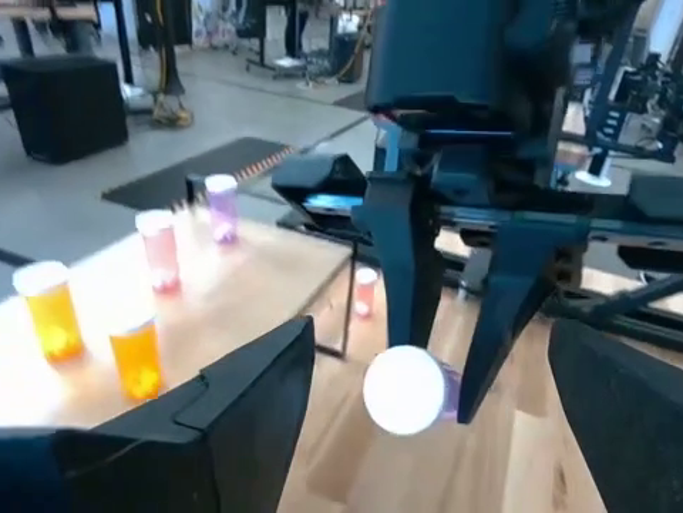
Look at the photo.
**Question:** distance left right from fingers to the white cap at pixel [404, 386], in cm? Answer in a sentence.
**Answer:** To be in line with the white cap at pixel [404, 386], the fingertips should slide 0.9 cm to the left.

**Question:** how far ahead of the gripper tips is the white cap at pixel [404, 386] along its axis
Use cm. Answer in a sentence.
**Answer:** Moving straight along its axis, the tool tip reaches the level of the white cap at pixel [404, 386] after 3.1 cm.

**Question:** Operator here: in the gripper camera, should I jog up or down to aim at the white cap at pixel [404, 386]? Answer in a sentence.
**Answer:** From the wrist cam's viewpoint, getting the tool on the white cap at pixel [404, 386] means going down.

